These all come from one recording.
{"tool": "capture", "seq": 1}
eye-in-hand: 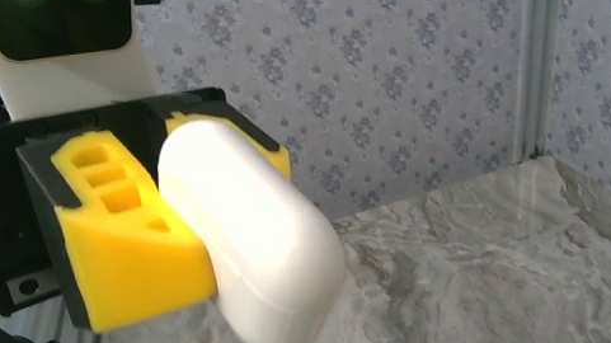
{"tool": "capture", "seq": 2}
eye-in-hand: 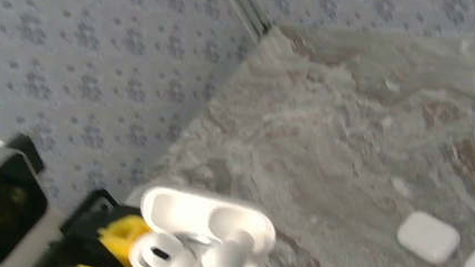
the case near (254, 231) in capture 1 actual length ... 0.060m
